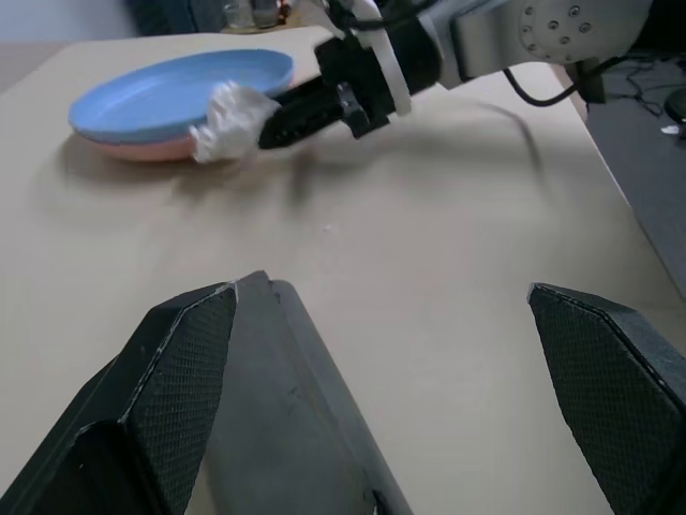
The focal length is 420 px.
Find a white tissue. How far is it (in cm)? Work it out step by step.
Position in the image: (239, 109)
Opposite edges: (209, 161), (251, 88)
Size in pixels = sqrt((251 - 209)^2 + (161 - 88)^2) = 84 px
Physical size: about 5.9 cm
Depth = focal length * physical size / size in pixels = 420 * 5.9 / 84 = 29.5 cm
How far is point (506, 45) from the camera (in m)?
0.278
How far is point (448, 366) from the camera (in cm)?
19.9
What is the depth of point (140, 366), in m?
0.063
